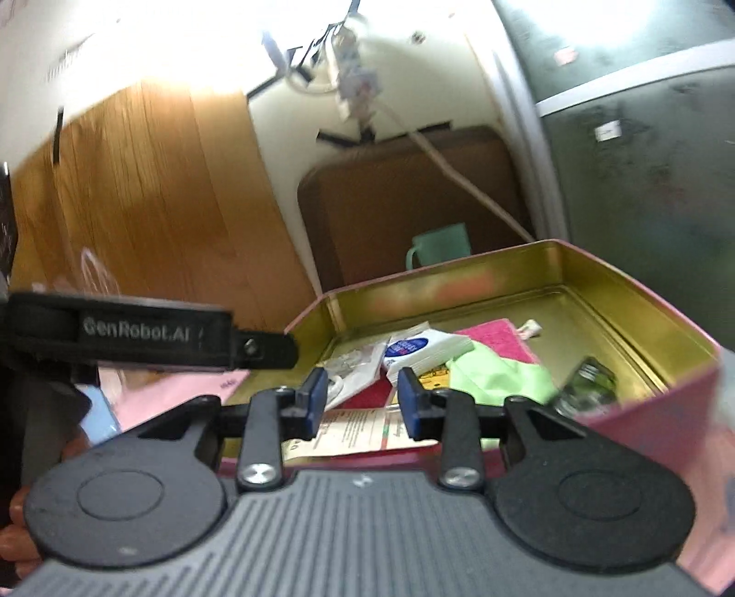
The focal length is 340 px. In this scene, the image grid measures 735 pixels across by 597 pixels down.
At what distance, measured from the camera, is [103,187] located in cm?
47.4

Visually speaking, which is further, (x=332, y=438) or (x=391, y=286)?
(x=391, y=286)

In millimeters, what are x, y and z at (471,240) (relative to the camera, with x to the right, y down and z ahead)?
(176, -87, 526)

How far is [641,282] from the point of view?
1.112ft

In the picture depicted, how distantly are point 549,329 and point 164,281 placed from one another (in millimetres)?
578

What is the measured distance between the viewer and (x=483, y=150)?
511mm

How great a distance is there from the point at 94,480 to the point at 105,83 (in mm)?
748

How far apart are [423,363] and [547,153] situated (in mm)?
412

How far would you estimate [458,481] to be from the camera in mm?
56

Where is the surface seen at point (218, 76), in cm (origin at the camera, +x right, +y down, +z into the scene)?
(-24.1, -36.9, 46.0)

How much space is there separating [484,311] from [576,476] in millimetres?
365

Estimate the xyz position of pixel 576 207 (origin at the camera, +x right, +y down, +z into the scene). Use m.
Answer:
(0.333, -0.135, 0.442)

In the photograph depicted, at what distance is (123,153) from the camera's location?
466mm

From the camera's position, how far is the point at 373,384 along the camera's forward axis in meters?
0.272

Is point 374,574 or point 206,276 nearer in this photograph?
point 374,574

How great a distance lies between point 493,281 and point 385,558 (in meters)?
0.405

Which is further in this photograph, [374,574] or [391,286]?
[391,286]

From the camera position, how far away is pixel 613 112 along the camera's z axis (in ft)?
0.938

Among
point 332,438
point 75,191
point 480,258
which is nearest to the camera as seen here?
point 332,438

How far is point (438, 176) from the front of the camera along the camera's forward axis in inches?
19.99

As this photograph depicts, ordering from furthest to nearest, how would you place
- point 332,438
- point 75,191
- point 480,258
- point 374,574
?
point 75,191 → point 480,258 → point 332,438 → point 374,574

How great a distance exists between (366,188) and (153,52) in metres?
0.501

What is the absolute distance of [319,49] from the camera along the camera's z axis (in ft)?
1.490
